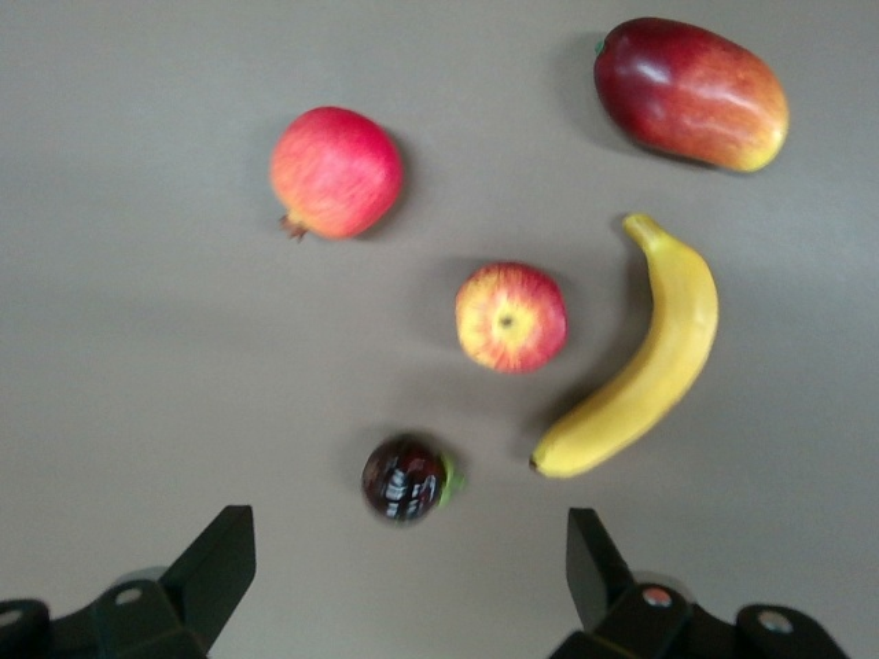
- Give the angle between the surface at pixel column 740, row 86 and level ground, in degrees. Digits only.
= 12
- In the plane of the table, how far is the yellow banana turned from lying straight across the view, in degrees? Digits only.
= 71
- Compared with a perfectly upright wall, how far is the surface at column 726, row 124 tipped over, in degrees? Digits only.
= 63
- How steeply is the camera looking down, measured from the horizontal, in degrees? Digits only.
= 77
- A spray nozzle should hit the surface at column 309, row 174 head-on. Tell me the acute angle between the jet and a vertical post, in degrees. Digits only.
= 13
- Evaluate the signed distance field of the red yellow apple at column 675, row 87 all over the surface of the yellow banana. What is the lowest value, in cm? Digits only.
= 4.0
